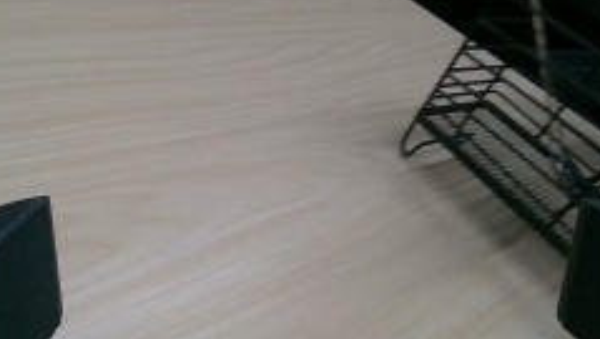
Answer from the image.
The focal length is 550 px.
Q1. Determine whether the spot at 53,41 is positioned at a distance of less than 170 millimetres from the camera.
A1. no

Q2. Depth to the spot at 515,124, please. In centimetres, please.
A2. About 36.6 centimetres.

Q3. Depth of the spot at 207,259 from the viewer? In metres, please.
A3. It's about 0.228 metres away.

